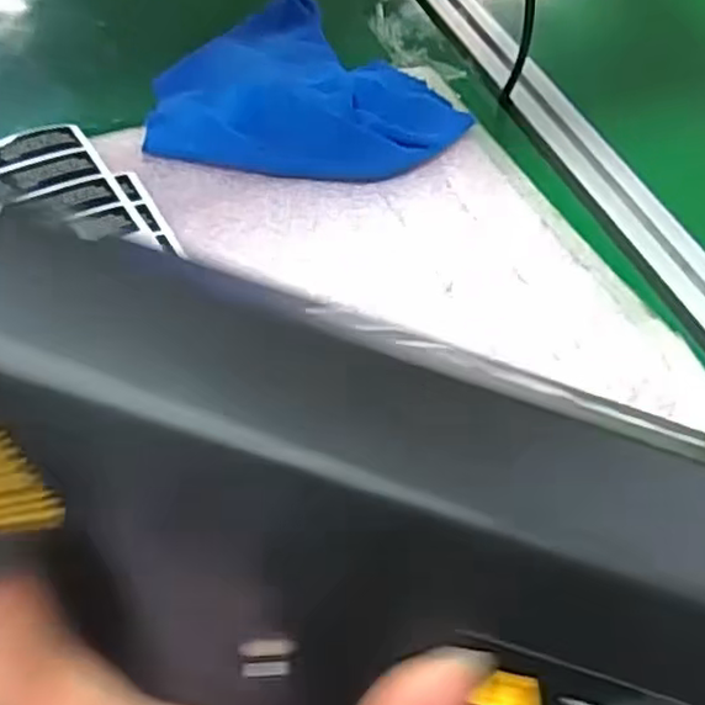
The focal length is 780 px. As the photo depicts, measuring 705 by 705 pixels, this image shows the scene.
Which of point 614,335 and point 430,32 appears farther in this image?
point 430,32

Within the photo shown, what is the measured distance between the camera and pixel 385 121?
50.5cm

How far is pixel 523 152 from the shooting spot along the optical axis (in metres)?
0.554

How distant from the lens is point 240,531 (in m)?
0.141

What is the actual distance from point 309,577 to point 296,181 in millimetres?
387

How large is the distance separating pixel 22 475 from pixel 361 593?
0.220 ft

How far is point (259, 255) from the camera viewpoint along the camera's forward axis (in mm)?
460

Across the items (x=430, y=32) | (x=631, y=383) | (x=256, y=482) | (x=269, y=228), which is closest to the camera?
(x=256, y=482)

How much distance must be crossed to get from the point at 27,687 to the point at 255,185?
0.410m

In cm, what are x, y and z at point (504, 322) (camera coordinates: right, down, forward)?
(8.7, -1.7, 45.0)

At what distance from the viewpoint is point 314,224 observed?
0.480 meters

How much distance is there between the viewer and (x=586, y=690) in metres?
0.147

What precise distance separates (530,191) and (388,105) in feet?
0.359

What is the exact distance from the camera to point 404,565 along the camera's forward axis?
5.61 inches

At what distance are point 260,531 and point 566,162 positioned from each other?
0.468 m

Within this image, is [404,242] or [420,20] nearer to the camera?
[404,242]

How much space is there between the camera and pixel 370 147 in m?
0.499

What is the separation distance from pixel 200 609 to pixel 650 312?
0.387 m

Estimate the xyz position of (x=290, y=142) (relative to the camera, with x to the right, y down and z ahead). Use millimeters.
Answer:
(-40, -135, 504)

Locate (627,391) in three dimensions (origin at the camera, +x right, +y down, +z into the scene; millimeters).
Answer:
(150, 21, 427)

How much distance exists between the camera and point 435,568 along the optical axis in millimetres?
144

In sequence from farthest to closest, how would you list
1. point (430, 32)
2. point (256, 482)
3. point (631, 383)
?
point (430, 32) > point (631, 383) > point (256, 482)

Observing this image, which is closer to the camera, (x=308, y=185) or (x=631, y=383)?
(x=631, y=383)
